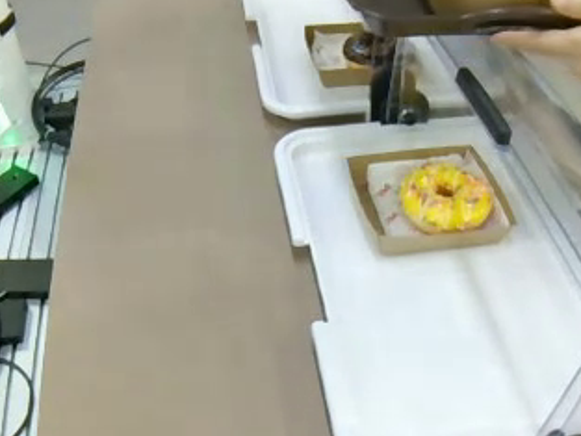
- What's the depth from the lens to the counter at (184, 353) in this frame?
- ~22in
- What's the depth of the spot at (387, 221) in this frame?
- ~26in
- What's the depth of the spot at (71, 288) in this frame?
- ~25in
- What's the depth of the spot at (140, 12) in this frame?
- ~43in
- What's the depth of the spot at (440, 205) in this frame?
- ~26in
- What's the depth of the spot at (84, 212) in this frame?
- ~28in
